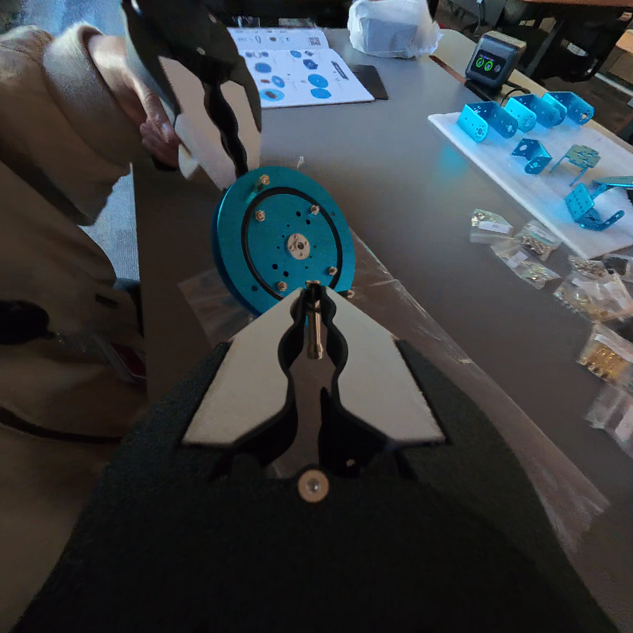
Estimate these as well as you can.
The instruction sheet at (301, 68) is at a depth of 46 cm.
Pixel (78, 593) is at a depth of 4 cm.
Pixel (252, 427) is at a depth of 7 cm.
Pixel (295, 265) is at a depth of 19 cm.
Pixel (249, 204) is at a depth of 18 cm.
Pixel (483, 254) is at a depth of 28 cm.
